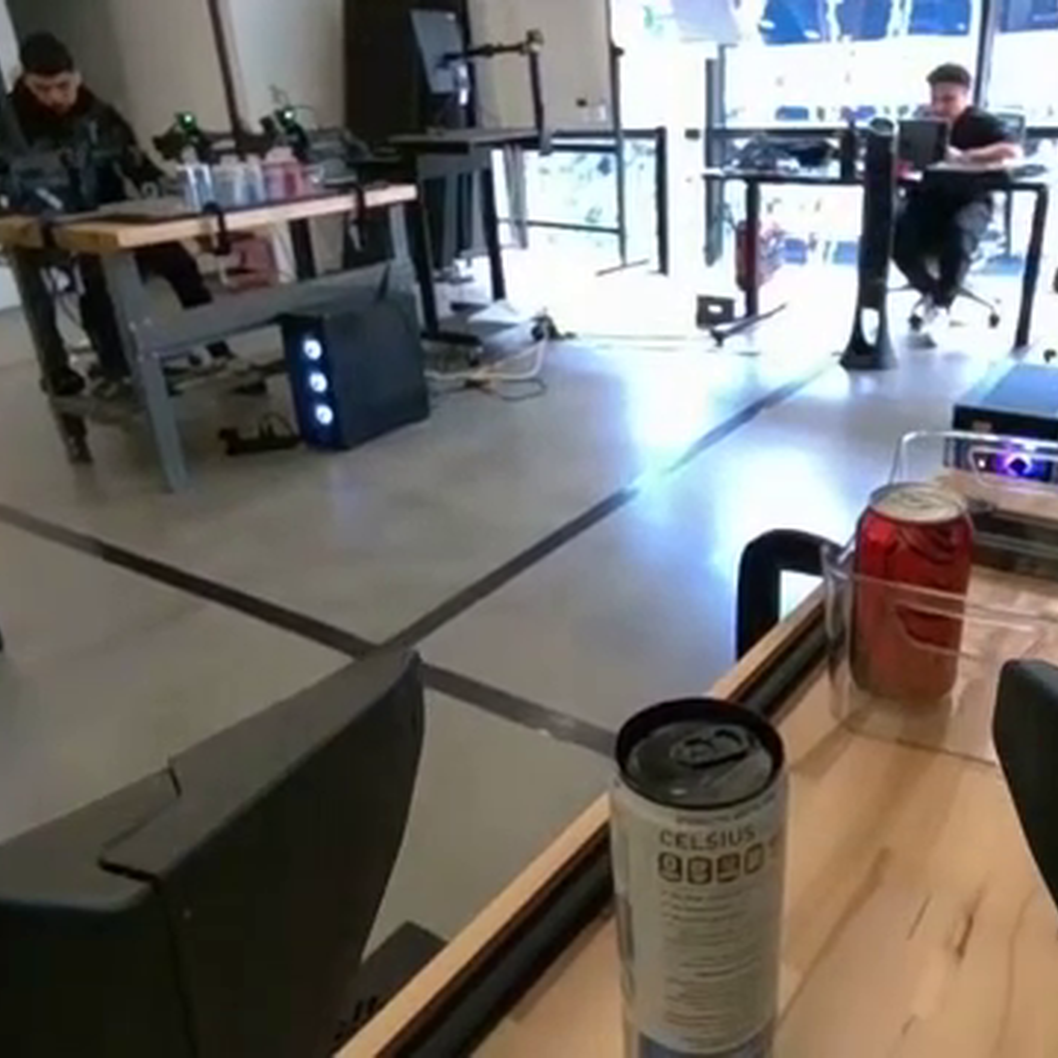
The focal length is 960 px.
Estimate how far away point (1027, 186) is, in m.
3.808
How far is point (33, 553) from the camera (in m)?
2.705
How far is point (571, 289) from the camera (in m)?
5.042
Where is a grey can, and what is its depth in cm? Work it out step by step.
Pixel: (697, 877)
Edge pixels: (612, 877), (783, 877)
Size in the image = 783 − 612 = 171 px
True size ≈ 5.4 cm
Distance from the camera = focal length × true size / size in the image = 960 × 5.4 / 171 = 30.3 cm
